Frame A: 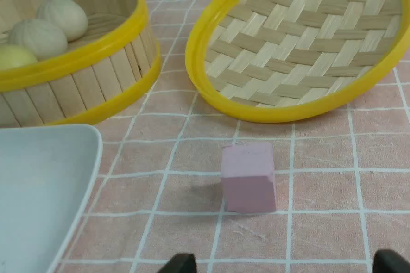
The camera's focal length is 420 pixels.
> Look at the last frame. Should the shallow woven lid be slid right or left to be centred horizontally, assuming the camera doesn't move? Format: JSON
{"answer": "left"}
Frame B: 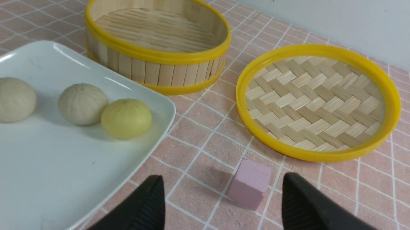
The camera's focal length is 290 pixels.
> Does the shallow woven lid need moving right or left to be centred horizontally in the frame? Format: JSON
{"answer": "left"}
